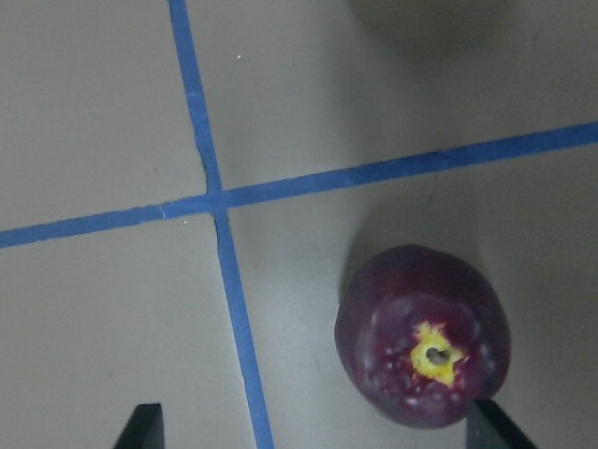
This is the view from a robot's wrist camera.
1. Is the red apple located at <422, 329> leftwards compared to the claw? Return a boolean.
False
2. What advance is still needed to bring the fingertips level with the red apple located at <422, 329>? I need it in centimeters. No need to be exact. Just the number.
3
